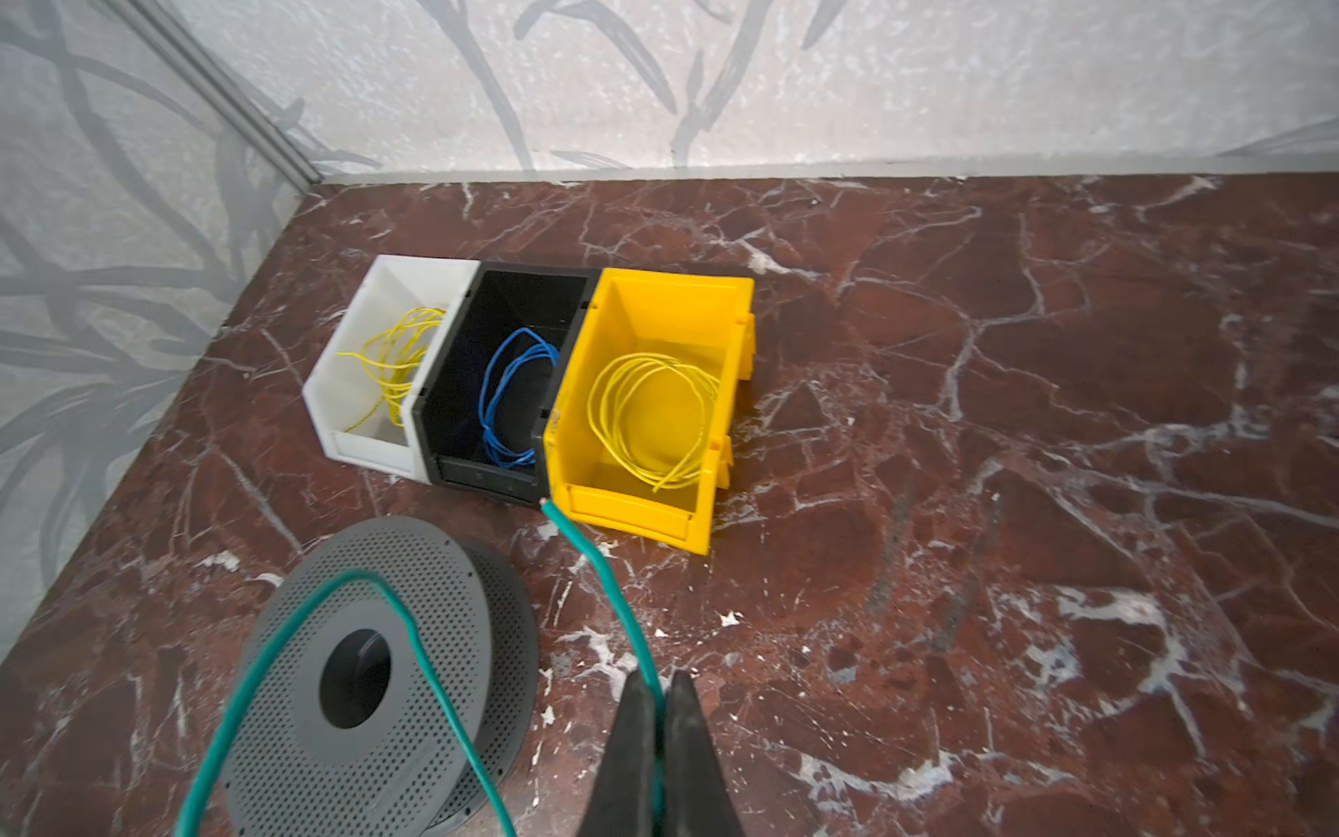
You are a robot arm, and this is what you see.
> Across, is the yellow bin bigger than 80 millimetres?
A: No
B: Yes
B
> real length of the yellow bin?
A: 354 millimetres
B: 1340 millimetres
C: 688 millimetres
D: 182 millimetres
D
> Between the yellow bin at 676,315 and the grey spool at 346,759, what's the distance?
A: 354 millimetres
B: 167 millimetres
A
